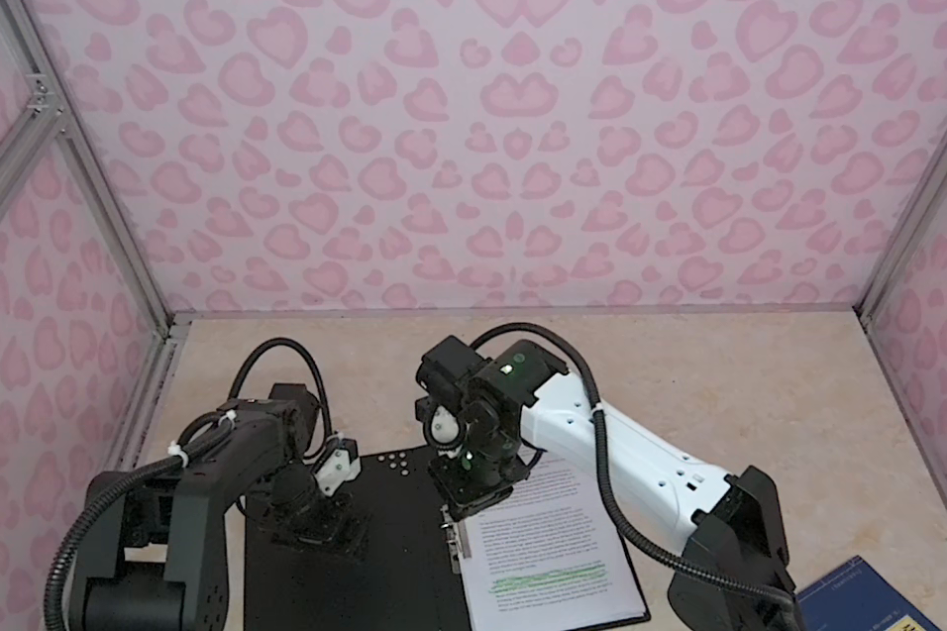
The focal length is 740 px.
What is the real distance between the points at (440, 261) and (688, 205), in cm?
39.1
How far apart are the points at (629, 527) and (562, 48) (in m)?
0.659
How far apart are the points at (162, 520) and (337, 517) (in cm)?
31.1
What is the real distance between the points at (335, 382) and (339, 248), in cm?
21.1
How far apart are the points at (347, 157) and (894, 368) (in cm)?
93.1
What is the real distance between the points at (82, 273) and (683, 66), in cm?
86.6
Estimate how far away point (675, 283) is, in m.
1.234
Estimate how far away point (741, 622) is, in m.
0.588
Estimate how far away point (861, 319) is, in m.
1.252
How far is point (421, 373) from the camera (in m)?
0.762
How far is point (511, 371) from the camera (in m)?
0.669
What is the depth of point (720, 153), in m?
1.050
